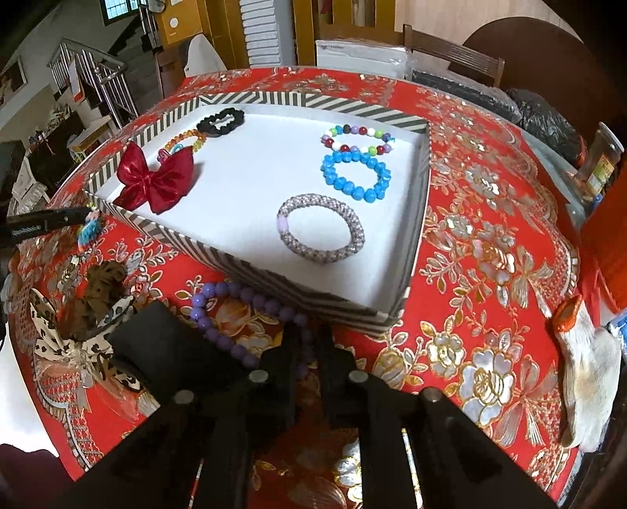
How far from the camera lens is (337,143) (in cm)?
21.5

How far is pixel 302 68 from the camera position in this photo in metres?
0.404

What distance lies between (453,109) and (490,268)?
367 mm

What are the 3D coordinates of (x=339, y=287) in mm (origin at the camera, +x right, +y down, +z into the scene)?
(22, 12, 141)

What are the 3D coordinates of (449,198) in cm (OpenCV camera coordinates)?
(13.3, -6.3, 18.1)

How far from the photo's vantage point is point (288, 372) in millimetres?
79

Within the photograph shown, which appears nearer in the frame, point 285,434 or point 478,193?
point 285,434

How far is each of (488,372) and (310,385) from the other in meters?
0.113

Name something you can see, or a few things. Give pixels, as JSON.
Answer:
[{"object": "leopard-print bow", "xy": [78, 325]}, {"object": "staircase railing", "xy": [90, 74]}, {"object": "purple bead bracelet", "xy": [231, 294]}, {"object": "white glove", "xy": [588, 364]}, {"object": "box", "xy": [412, 251]}]

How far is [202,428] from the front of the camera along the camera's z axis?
0.190 feet

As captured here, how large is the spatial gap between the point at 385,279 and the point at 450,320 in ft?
0.168

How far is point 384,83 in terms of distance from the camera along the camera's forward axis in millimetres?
359

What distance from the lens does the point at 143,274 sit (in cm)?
15.8

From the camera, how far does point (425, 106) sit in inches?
11.88

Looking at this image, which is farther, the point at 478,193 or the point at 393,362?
the point at 478,193

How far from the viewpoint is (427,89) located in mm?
349

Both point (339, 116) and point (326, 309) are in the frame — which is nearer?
point (326, 309)

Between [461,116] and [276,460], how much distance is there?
513 mm
